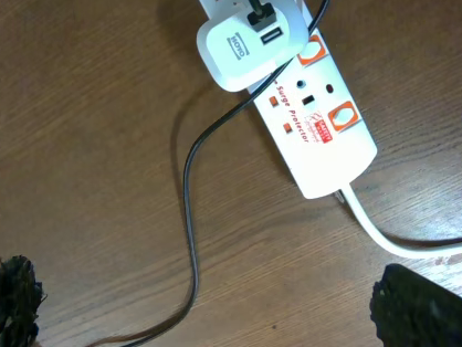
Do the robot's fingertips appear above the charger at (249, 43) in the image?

no

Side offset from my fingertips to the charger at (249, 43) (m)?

0.024 to the right

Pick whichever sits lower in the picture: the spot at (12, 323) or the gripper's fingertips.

the spot at (12, 323)

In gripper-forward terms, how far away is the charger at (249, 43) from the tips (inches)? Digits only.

6.4

